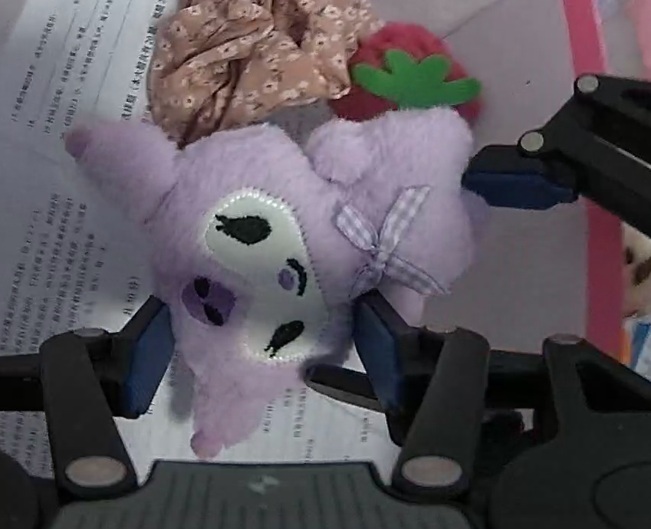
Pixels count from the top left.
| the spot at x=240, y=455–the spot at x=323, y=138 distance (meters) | 0.124 |
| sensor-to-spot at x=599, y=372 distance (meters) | 0.093 |
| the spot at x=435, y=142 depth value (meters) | 0.156 |
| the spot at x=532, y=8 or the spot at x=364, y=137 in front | spot at x=364, y=137 |
